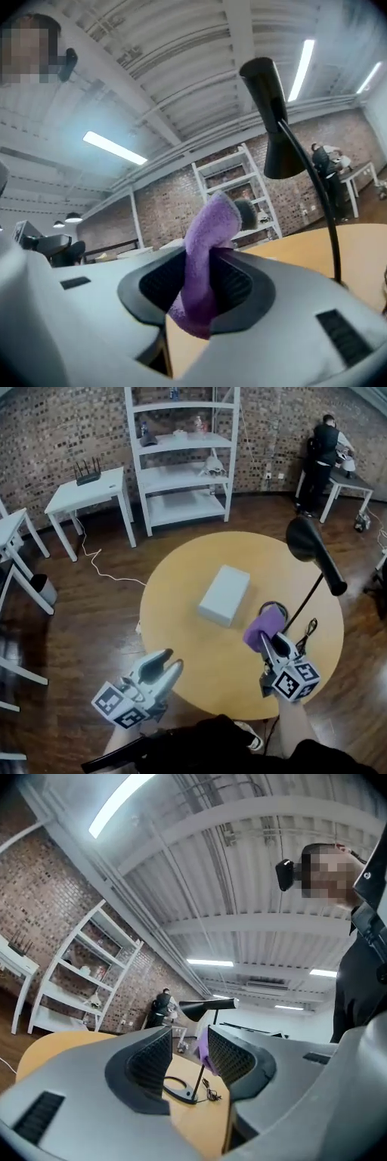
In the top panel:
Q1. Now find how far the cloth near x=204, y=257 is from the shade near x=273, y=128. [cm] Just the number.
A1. 23.3

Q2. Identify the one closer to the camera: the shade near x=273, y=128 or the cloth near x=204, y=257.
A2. cloth

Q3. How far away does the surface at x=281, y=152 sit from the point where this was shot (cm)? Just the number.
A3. 19.7

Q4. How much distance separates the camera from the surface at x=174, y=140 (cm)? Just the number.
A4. 214.6

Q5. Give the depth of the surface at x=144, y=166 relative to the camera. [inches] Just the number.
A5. 101.4

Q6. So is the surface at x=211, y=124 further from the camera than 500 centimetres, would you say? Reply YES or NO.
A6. NO

